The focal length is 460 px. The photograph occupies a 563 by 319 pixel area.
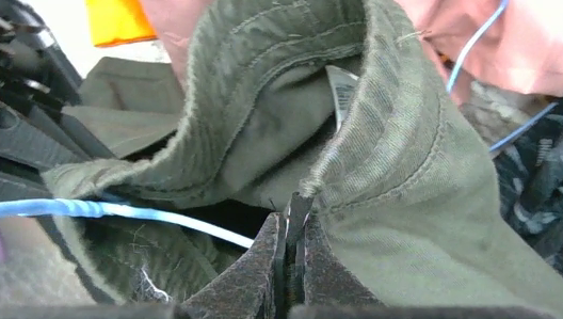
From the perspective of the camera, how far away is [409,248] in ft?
0.546

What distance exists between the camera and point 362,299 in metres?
0.081

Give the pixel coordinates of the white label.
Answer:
[340,90]

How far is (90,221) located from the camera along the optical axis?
166 mm

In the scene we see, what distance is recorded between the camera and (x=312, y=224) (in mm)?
130

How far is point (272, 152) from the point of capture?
207mm

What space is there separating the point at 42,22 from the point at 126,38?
0.319ft

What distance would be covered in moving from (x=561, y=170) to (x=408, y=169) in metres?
0.281

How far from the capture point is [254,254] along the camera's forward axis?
0.107 m

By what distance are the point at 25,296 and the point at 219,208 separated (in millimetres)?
380

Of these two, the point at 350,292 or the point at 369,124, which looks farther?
the point at 369,124

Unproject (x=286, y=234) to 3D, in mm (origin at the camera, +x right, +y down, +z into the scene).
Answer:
(2, 20, 122)

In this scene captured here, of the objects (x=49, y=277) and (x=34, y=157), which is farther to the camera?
(x=49, y=277)

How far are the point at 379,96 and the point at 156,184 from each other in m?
0.084

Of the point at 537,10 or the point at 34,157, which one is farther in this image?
the point at 537,10

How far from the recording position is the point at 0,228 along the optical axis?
19.71 inches

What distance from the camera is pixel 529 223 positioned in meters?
0.391

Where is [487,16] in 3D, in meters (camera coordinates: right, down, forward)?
(0.161, -0.111, 0.348)
